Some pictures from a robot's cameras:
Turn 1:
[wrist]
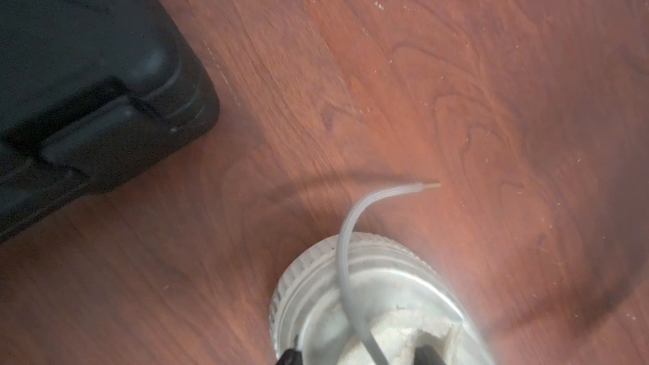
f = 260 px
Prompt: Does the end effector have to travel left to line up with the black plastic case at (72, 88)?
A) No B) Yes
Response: B)

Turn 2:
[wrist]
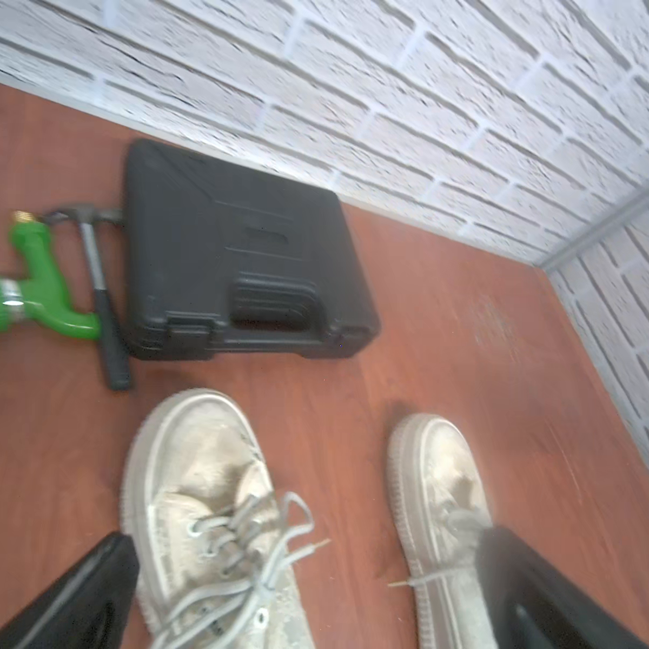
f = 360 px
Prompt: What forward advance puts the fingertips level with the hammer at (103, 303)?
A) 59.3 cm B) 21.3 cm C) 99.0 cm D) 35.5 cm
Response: B)

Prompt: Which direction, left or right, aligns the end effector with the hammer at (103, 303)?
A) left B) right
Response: A)

